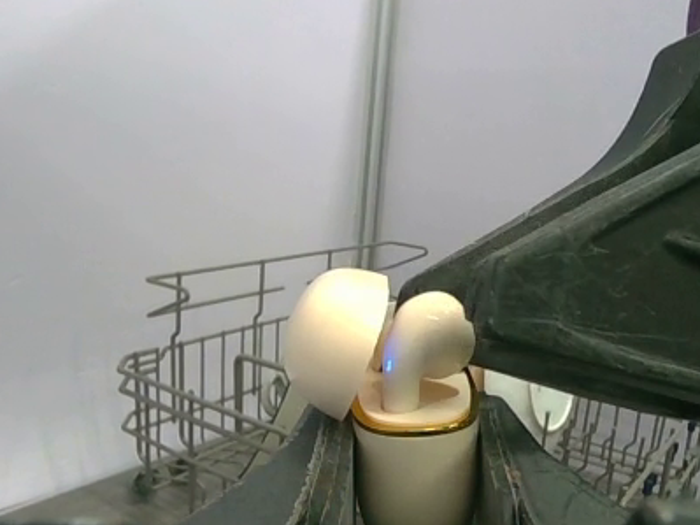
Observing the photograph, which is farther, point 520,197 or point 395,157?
point 395,157

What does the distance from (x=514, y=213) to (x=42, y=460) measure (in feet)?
2.09

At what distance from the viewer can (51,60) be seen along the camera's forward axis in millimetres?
701

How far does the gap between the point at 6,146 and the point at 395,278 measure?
0.55 meters

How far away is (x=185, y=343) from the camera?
76.9cm

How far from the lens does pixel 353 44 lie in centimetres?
101.2

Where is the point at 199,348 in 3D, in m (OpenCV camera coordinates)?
(-0.177, 0.103, 0.841)

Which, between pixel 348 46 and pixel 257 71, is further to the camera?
pixel 348 46

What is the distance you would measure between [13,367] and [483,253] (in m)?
0.69

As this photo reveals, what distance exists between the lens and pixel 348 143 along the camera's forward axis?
3.405ft

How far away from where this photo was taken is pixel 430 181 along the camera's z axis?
1014mm

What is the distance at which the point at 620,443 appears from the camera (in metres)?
0.82

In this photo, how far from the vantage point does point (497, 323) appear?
9.9 centimetres

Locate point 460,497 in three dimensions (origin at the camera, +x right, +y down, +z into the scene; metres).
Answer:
(0.019, 0.041, 0.115)

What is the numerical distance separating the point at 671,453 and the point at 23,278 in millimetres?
659

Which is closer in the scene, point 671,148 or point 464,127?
point 671,148

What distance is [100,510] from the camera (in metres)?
0.70
